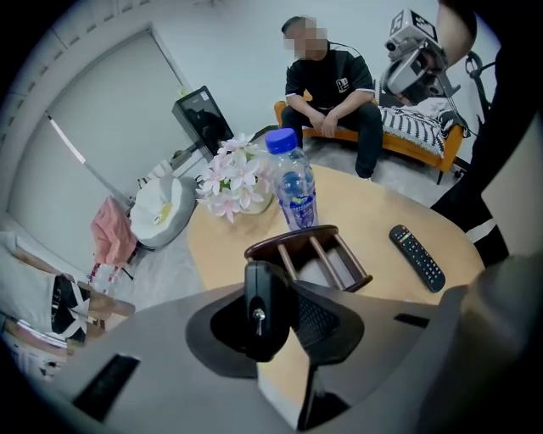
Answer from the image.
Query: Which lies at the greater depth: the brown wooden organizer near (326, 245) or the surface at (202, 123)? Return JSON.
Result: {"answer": "surface at (202, 123)"}
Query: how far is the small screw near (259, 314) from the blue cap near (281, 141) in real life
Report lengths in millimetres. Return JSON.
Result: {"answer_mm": 168}
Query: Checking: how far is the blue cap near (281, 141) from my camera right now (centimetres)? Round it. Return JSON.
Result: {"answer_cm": 14}
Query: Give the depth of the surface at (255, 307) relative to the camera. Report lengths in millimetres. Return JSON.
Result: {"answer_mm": 70}
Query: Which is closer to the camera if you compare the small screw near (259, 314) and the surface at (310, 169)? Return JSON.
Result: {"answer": "small screw near (259, 314)"}
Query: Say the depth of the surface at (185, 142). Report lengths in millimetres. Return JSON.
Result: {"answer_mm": 1539}
